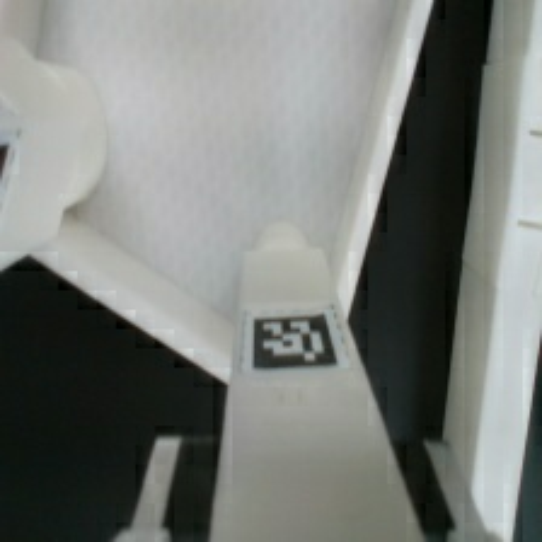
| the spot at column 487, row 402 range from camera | 15.4 cm |
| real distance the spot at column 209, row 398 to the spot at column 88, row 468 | 6.4 cm |
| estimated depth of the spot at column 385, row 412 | 18.6 cm |
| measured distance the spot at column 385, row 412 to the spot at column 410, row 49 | 9.6 cm |
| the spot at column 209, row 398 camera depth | 18.6 cm |
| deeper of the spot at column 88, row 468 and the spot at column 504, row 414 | the spot at column 88, row 468 |
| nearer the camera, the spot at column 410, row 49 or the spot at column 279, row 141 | the spot at column 410, row 49 |
